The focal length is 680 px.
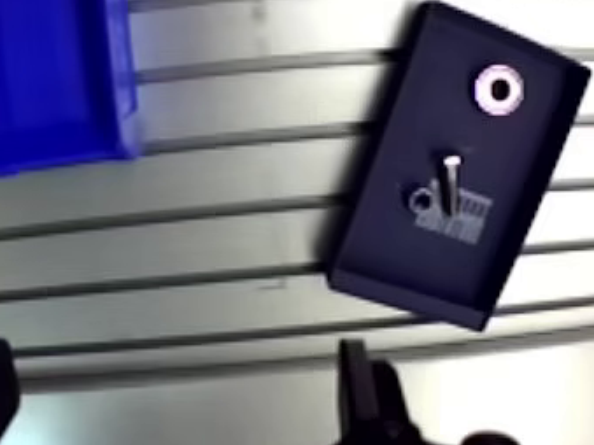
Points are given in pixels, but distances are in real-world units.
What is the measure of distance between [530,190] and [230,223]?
0.218 metres

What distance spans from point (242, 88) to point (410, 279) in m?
0.185

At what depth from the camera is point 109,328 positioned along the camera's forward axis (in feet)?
1.636

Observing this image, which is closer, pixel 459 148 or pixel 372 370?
pixel 372 370

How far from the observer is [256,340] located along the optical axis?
0.511 meters

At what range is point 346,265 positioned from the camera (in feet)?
1.598

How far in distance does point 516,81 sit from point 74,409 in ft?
1.374

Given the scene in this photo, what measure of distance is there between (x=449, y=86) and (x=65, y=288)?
0.320 m

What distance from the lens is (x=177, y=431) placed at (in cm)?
51.9

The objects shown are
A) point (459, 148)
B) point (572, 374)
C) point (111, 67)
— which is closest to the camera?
point (111, 67)

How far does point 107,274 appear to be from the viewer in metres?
0.485

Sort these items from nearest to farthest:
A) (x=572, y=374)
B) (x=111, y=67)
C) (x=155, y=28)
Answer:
(x=111, y=67)
(x=155, y=28)
(x=572, y=374)

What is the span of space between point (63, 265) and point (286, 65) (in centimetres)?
21.8

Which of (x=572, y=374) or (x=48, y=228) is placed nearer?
(x=48, y=228)

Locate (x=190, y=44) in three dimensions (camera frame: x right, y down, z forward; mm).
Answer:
(-71, -120, 439)

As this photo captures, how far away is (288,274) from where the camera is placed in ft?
1.629

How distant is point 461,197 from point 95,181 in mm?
262

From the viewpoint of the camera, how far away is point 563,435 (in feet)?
1.774

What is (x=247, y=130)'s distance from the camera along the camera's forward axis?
0.459 m

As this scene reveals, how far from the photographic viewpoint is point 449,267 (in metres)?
0.492

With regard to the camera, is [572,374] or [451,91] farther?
[572,374]

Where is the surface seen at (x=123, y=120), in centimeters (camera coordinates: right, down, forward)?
(-10.3, -6.2, 38.9)

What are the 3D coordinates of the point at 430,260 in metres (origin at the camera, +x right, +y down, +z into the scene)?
(0.098, 0.027, 0.489)
